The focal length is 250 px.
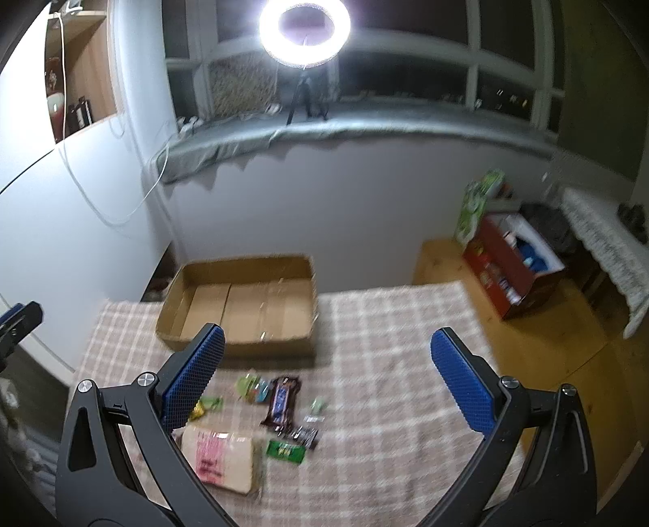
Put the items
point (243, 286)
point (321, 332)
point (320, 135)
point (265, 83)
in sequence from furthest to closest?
1. point (265, 83)
2. point (320, 135)
3. point (243, 286)
4. point (321, 332)

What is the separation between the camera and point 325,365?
34.4 centimetres

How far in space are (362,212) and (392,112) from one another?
1.442 ft

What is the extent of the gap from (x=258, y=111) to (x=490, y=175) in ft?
3.20

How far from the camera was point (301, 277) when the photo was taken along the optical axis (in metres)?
0.46

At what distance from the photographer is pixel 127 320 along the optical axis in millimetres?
398

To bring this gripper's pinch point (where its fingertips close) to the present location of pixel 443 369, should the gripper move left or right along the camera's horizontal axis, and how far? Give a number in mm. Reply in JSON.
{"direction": "right", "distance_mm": 52}

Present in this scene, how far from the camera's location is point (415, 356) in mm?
340

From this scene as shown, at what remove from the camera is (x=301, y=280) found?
0.46m

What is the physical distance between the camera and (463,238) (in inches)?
33.72

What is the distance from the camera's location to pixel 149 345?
362 mm

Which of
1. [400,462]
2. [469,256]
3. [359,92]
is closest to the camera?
[400,462]

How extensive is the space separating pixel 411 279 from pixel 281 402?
901 mm

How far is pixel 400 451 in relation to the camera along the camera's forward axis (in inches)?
9.20

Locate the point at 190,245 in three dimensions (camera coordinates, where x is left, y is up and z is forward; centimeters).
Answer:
(51.7, 4.1, 85.9)

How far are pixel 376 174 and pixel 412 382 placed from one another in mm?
612

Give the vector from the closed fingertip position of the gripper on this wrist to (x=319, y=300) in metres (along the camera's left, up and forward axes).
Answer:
(0.012, -0.042, 0.307)

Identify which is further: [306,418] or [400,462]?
[306,418]

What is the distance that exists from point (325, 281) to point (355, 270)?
13.4 centimetres

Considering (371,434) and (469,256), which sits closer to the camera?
(371,434)

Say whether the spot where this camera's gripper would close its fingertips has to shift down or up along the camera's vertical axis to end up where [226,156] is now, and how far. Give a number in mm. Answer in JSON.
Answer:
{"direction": "up", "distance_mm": 329}

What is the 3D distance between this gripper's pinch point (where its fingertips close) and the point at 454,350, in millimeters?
66

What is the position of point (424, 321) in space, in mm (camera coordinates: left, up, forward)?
(-166, -109, 386)

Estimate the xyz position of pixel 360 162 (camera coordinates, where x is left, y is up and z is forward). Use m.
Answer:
(-0.105, 0.281, 0.709)

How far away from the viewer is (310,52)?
0.56 m

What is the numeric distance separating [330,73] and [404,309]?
1302 millimetres

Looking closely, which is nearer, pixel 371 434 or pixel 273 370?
pixel 371 434
